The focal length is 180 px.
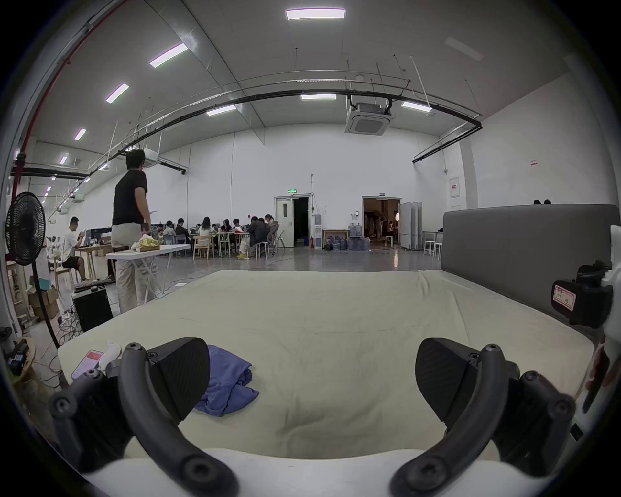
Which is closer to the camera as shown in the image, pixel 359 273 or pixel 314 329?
pixel 314 329

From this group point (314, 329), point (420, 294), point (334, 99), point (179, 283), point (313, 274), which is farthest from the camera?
point (334, 99)

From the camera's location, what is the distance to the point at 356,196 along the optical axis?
7.093 meters

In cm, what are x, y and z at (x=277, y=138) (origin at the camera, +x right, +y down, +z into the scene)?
(-140.1, -470.0, 687.9)

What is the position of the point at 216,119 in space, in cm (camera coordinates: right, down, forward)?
(-380.4, -523.4, 559.3)

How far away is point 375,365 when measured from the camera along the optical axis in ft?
1.352

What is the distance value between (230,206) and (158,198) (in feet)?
14.838

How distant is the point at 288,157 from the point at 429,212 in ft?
21.401

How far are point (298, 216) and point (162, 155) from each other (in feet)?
27.721

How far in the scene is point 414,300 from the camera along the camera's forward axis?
32.10 inches

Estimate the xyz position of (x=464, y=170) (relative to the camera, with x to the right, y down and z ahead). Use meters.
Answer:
(6.251, -3.207, 5.344)

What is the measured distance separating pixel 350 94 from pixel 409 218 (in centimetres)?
483.5

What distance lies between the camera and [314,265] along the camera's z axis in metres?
4.341

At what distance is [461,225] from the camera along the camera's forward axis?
108.4 centimetres

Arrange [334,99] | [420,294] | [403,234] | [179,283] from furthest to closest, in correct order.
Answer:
[403,234] → [334,99] → [179,283] → [420,294]

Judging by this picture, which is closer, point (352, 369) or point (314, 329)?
point (352, 369)

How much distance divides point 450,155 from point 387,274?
337.24 inches

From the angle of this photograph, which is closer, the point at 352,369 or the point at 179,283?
the point at 352,369

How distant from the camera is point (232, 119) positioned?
19.093 ft

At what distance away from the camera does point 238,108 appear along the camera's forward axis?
4410 millimetres

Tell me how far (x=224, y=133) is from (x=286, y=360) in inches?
367.47

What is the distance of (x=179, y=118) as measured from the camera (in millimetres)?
3009

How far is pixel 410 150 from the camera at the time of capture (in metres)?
6.682
